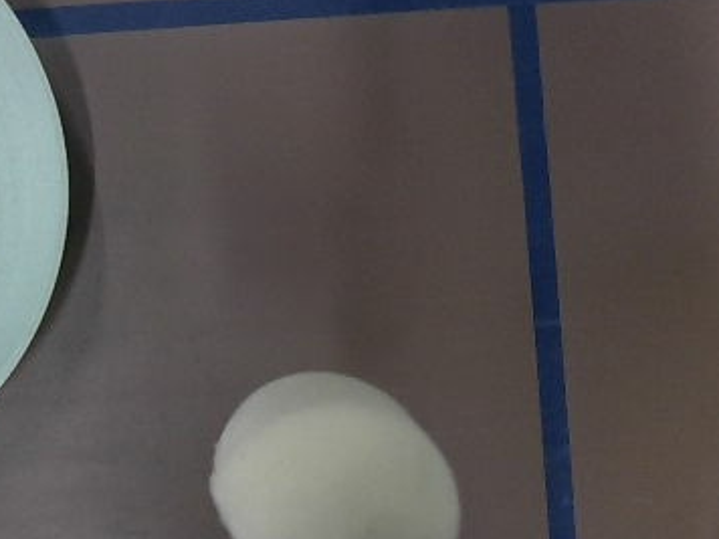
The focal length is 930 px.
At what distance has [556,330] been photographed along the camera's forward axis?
339 millimetres

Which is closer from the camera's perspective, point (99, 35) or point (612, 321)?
point (99, 35)

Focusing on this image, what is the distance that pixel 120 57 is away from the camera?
30.9cm

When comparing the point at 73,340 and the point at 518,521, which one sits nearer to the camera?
the point at 73,340

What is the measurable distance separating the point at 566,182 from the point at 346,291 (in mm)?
87

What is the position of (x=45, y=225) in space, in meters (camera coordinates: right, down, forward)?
(-0.100, -0.014, 0.290)

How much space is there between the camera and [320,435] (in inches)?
7.08

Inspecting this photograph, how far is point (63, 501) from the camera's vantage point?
1.028 ft

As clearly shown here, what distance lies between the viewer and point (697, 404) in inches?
13.74

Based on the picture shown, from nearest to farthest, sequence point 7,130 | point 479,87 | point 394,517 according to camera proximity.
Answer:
point 394,517 → point 7,130 → point 479,87

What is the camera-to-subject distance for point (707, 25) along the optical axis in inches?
13.48

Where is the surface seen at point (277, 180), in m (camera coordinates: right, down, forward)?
(-0.028, -0.031, 0.320)

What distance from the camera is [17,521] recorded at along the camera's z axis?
31.1cm

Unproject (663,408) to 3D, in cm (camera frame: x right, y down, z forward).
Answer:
(10.8, 5.0, 34.7)

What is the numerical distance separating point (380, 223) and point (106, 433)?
4.69 inches

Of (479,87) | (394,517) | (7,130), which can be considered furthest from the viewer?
(479,87)

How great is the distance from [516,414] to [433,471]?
0.16 metres

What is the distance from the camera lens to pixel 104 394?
31.4 cm

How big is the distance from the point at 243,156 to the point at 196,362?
0.07 m

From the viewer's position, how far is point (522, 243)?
0.34m

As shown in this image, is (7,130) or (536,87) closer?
(7,130)

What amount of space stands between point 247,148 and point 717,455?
20.2 cm

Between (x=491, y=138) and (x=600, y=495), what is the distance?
133 millimetres
